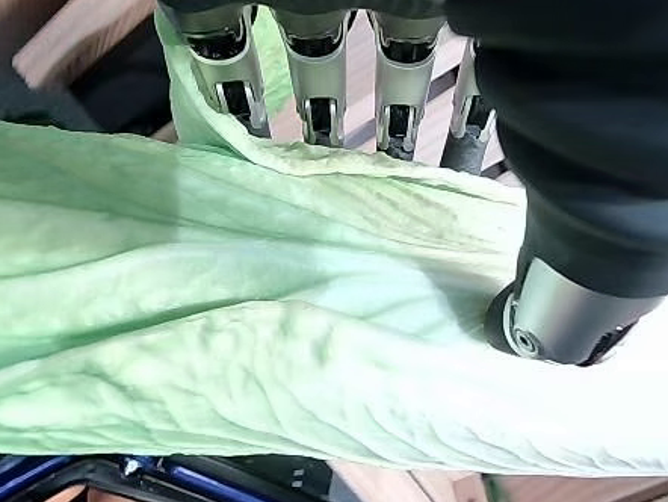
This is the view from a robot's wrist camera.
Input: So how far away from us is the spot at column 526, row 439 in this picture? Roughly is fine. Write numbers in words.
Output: one hundred ten millimetres
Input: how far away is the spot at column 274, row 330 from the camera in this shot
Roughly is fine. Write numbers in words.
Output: one hundred five millimetres
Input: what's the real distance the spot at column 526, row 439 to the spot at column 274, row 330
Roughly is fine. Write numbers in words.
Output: sixty-six millimetres
